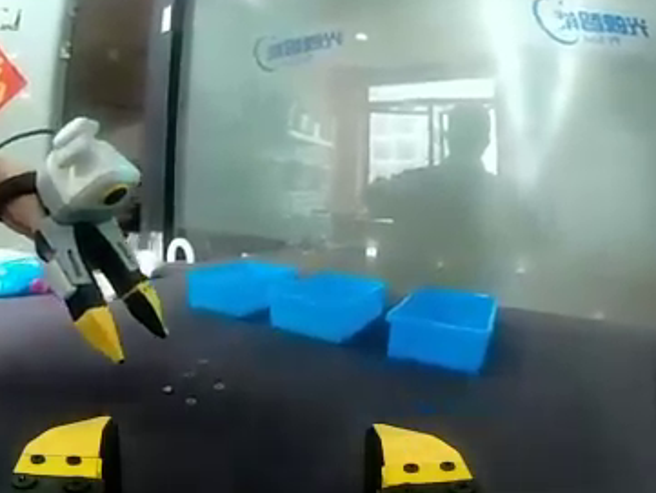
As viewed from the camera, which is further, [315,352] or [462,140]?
[462,140]

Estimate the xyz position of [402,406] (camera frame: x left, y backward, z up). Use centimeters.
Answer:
(-7.0, -31.4, -13.8)

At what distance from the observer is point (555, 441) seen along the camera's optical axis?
9.50 inches

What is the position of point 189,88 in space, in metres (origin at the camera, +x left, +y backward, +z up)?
(0.376, -0.979, 0.455)

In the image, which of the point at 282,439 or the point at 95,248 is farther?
the point at 95,248

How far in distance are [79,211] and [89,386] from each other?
15.9cm

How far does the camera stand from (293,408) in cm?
30.1

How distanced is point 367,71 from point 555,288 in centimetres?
54.5

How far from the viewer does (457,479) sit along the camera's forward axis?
0.250 feet

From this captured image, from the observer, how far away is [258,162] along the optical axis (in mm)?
888

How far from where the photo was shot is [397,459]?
8.5 centimetres

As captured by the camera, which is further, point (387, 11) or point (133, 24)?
point (133, 24)

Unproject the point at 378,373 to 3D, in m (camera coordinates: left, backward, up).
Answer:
(-0.056, -0.381, -0.129)

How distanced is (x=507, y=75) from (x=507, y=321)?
0.422m

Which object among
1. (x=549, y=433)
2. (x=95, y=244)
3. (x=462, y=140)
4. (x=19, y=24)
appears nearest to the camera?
(x=549, y=433)

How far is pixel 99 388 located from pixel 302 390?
18.7 centimetres

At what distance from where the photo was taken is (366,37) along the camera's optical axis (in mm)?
720

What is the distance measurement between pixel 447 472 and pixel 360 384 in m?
0.285

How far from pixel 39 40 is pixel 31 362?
1.809 meters

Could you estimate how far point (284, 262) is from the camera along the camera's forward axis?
2.880ft

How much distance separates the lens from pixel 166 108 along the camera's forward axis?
37.99 inches

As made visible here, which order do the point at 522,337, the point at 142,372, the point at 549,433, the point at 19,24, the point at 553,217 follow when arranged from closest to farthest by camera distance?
the point at 549,433, the point at 142,372, the point at 522,337, the point at 553,217, the point at 19,24

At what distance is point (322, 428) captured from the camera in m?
0.274
